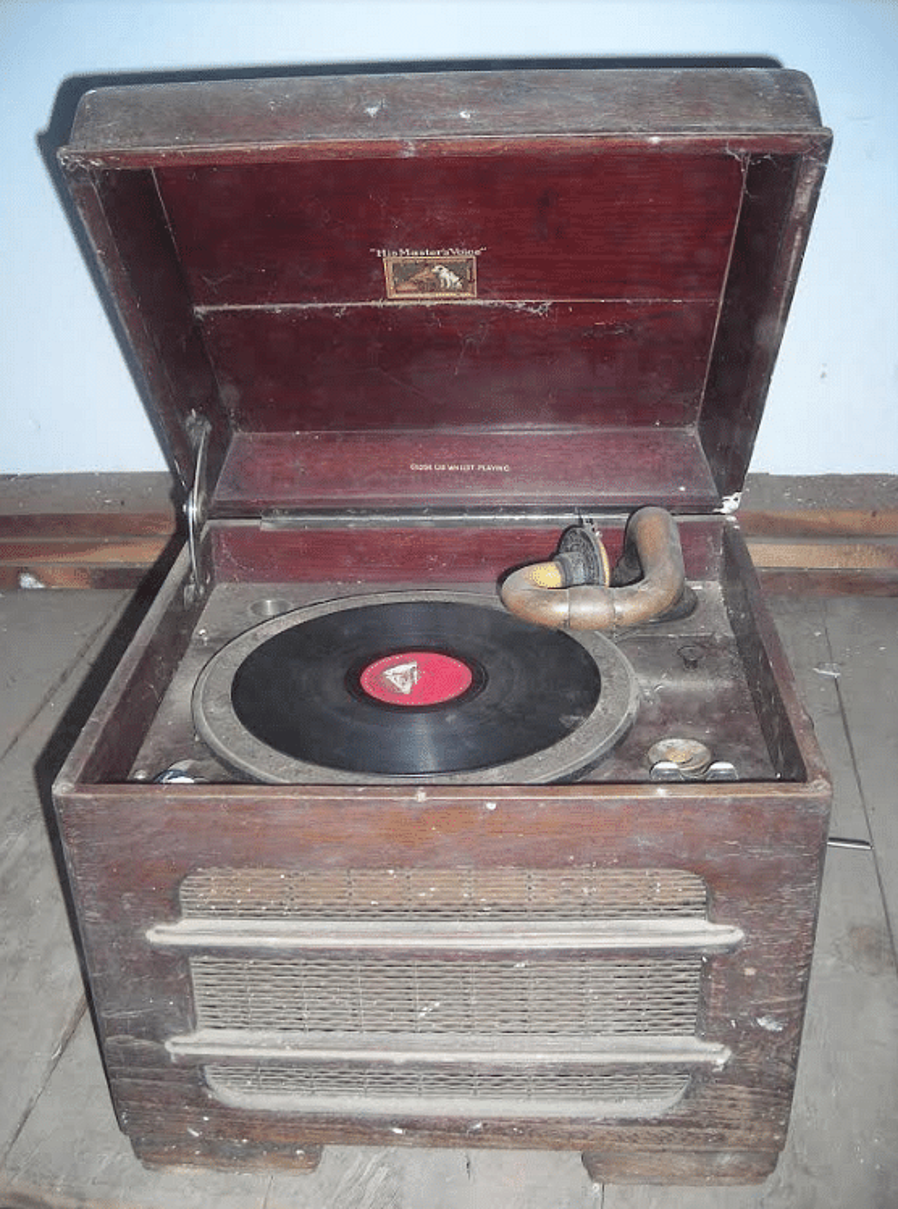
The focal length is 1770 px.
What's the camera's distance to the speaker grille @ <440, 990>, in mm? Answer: Depth: 1045mm.
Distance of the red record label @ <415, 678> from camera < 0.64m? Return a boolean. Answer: False
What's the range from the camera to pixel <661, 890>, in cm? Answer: Roughly 101.1cm.
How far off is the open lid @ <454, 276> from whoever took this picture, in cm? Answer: Approximately 119.9cm.
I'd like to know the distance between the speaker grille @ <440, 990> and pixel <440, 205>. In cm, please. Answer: It comes to 49.9cm.
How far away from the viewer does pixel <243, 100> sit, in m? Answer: 1.069m, roughly.
